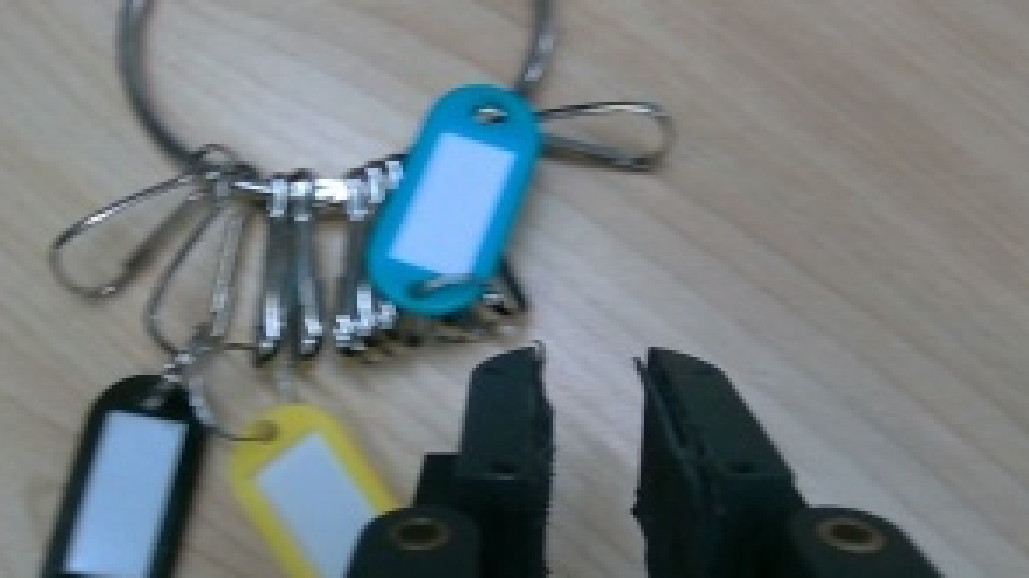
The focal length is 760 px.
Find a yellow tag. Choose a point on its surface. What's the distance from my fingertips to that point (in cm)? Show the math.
Where the fingertips would meet: at (587, 408), depth: about 11.2 cm
Yellow tag: at (309, 492), depth: about 13.8 cm
Forward = object depth - fingertip depth = 13.8 - 11.2 = 2.6 cm
Right of the fingertips: about -4.8 cm
Down from the fingertips: about 1.7 cm
Straight-line distance = sqrt(forward^2 + right^2 + down^2) = sqrt(2.6^2 + (-4.8)^2 + 1.7^2) = 5.7 cm
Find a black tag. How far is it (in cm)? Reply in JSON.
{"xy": [124, 509], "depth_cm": 13.4}
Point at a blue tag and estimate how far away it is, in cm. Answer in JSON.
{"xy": [456, 201], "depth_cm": 14.0}
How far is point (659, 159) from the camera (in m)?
0.156
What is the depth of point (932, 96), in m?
0.160
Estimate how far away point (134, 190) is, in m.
0.156
